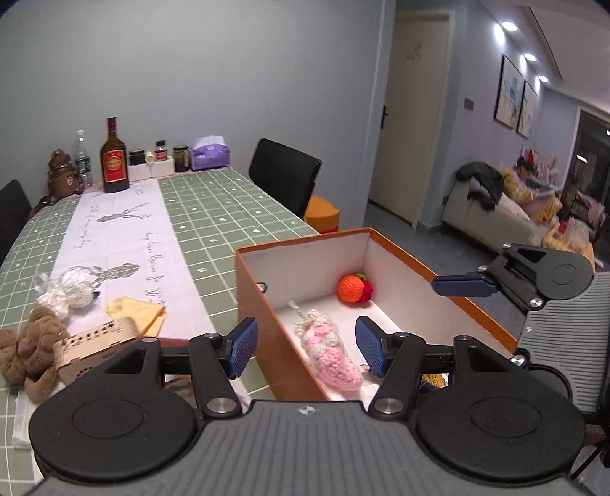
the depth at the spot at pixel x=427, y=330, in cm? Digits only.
35

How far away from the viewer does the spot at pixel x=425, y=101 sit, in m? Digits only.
2.11

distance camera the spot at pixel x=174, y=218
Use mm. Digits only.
639

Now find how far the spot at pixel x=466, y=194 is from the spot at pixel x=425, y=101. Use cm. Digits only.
91

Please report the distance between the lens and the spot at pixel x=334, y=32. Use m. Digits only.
1.05

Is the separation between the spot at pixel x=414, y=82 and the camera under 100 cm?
nope

